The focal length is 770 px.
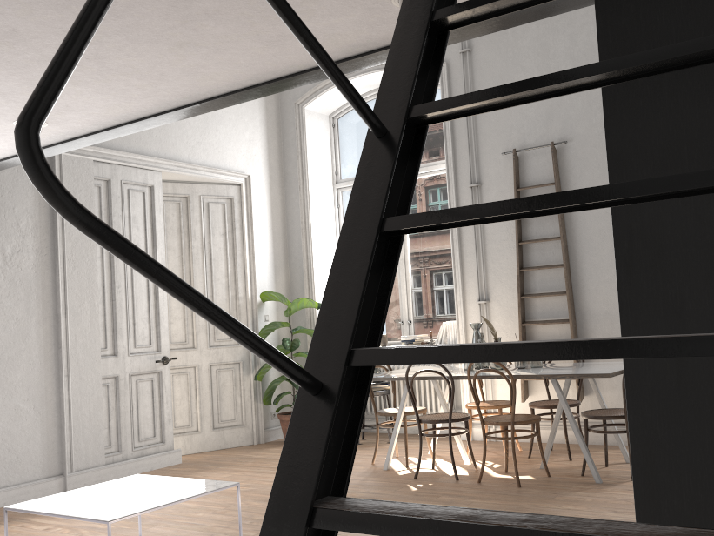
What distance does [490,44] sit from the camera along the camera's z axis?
7.57 metres

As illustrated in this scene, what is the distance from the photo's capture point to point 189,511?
212 inches

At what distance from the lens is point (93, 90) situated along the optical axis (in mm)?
3904

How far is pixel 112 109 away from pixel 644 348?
3.83 m

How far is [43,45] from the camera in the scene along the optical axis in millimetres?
3291

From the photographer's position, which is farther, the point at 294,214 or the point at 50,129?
the point at 294,214

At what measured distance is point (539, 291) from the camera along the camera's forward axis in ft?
23.7

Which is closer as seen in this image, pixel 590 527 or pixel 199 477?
pixel 590 527

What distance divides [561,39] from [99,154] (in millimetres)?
4361

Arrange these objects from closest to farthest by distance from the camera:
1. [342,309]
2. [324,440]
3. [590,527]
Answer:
[590,527] < [324,440] < [342,309]

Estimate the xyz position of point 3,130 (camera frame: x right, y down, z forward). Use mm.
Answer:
(-2031, -794, 4547)

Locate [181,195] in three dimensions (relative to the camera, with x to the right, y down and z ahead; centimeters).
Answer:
(-183, -76, 814)

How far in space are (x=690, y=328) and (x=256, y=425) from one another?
282 inches

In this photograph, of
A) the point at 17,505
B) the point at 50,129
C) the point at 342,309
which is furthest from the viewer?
the point at 50,129

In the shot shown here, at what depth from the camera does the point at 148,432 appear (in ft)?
23.7

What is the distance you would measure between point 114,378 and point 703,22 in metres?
6.31

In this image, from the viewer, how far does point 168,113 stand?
433 cm

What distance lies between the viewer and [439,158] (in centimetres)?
846

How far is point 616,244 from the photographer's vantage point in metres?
1.67

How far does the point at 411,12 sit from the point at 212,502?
4774mm

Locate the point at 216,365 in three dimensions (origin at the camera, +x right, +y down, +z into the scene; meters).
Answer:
(-1.47, 1.02, 8.19)

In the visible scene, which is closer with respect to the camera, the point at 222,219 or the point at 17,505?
the point at 17,505

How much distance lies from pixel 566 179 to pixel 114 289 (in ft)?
13.9
